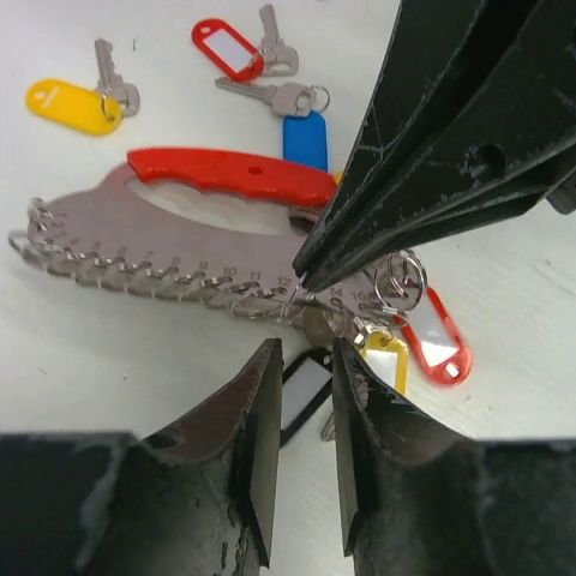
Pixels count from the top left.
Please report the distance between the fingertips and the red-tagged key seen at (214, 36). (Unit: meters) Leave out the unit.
0.195
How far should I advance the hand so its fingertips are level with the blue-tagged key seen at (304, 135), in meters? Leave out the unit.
0.129
